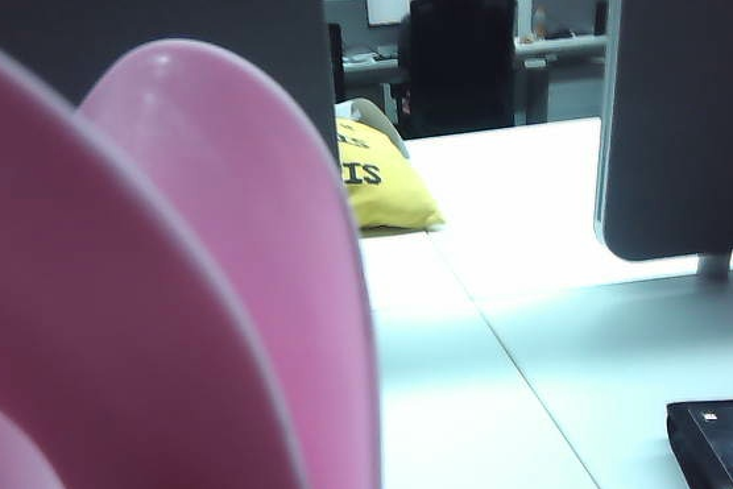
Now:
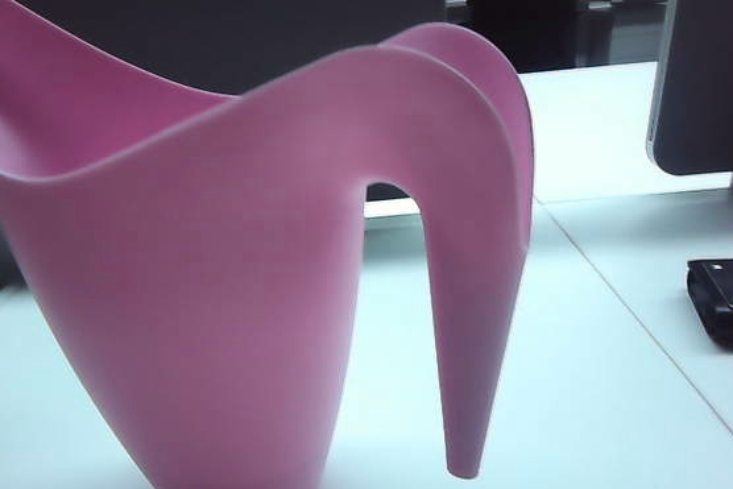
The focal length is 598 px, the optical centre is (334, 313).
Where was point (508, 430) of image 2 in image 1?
out of view
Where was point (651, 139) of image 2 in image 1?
[600, 218]
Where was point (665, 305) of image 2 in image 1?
[643, 472]
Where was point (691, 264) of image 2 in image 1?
[672, 408]
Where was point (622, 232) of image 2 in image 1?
[574, 342]
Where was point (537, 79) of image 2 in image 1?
[471, 141]
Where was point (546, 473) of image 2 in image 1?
out of view
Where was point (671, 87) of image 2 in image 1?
[620, 156]
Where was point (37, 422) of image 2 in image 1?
out of view
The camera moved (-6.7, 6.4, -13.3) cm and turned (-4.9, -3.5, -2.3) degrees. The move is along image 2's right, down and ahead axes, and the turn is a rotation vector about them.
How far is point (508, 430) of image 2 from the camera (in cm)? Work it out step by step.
In image 1: out of view, so can't triangulate
Depth ≈ 33.0 cm
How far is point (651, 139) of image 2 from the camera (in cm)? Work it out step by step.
In image 1: (600, 218)
Lens distortion: small
Corrected for the turn = (600, 218) rotated by (4.9, 3.5, 2.3) degrees = (655, 173)
Shift in y = 173 - 139 = 34 px
Pixels from centre = 173 - 313 = -140 px
Depth = (focal length · move down - pixels from centre · move ahead) / shift = (598 · 6.4 - (-140) · (-13.3)) / 34 = (3827.2 - 1862) / 34 = 1965.2 / 34 = 57.8 cm
